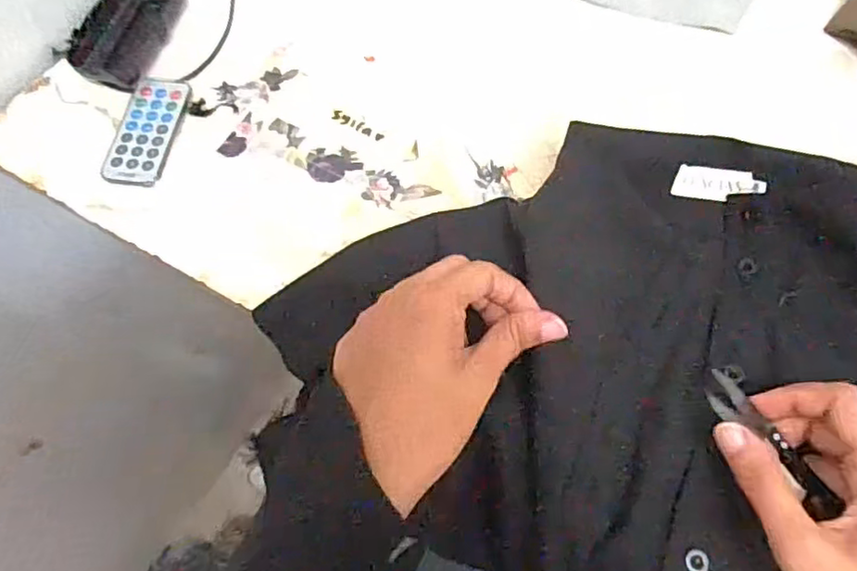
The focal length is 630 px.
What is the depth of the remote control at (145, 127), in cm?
44.2
